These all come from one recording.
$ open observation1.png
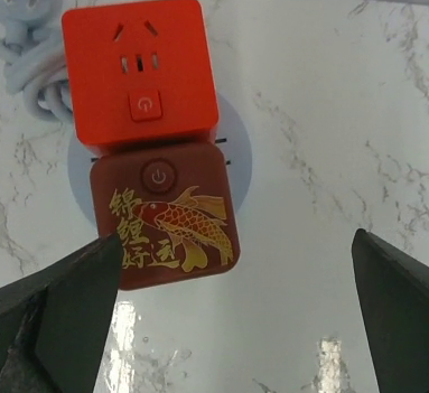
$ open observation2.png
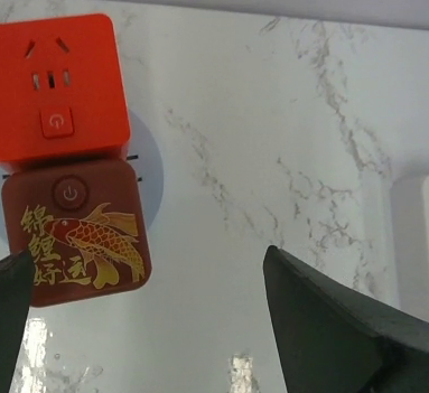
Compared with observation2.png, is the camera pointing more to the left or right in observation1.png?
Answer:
left
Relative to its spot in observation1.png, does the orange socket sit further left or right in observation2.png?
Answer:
left
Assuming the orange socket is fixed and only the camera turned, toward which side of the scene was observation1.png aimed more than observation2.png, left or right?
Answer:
left
